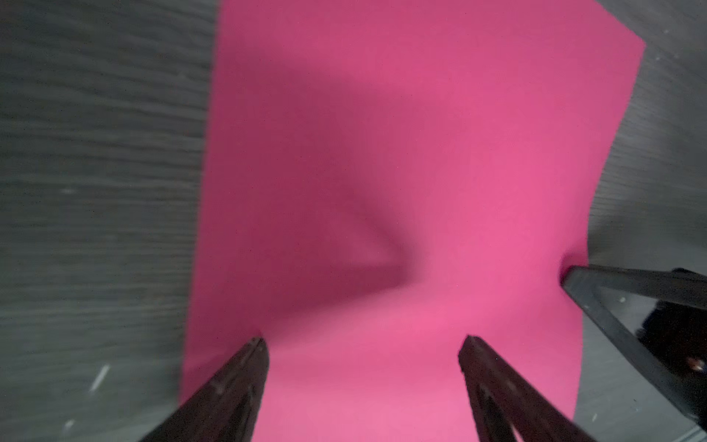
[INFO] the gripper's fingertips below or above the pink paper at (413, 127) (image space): Below
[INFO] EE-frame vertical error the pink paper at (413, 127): Up: 7 centimetres
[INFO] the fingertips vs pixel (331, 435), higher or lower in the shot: Higher
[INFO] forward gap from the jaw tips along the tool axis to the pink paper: 4 centimetres
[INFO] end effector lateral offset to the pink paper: Right: 2 centimetres
